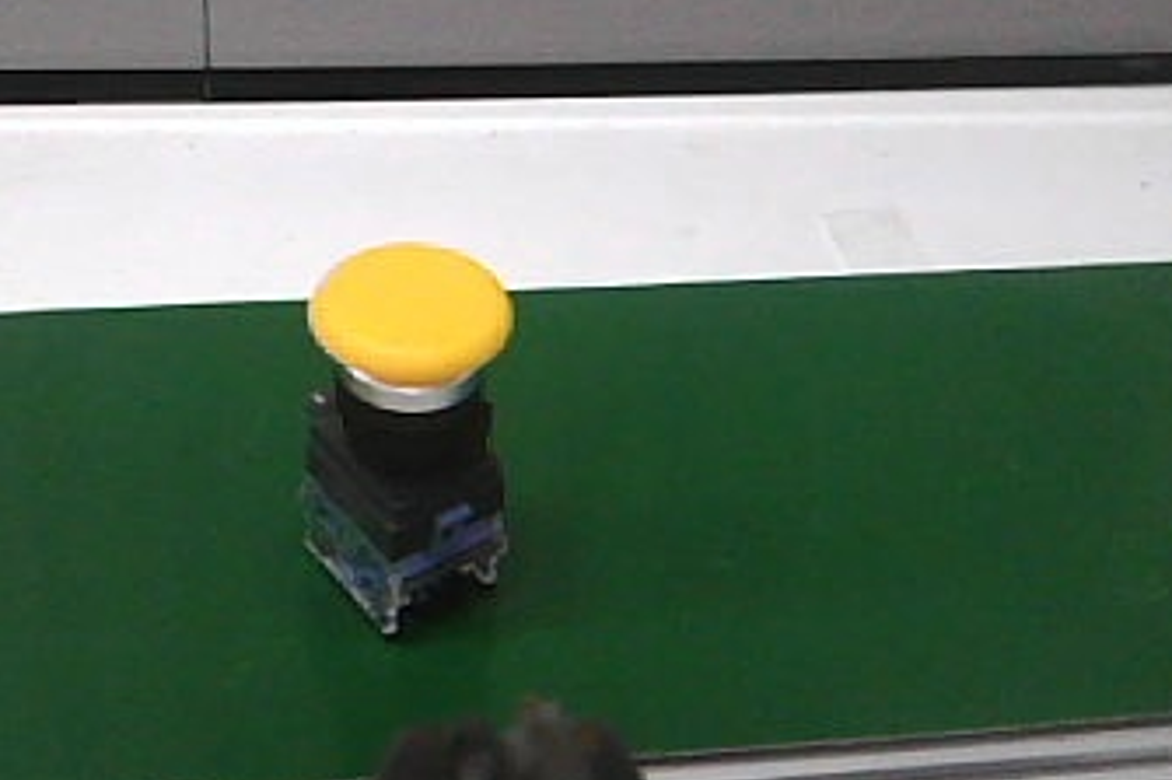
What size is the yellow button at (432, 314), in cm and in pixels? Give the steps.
Actual size ≈ 3.8 cm
Edge pixels: (309, 314), (509, 314)
Apparent size = 509 − 309 = 200 px
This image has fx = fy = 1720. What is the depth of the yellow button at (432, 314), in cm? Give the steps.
Distance from the camera = focal length × actual size / apparent size = 1720 × 3.8 / 200 = 32.7 cm
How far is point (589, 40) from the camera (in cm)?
63.1
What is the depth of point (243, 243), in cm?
56.9
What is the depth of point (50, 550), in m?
0.371
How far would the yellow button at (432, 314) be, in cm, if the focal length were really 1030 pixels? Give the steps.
Distance from the camera = focal length × actual size / apparent size = 1030 × 3.8 / 200 = 19.6 cm
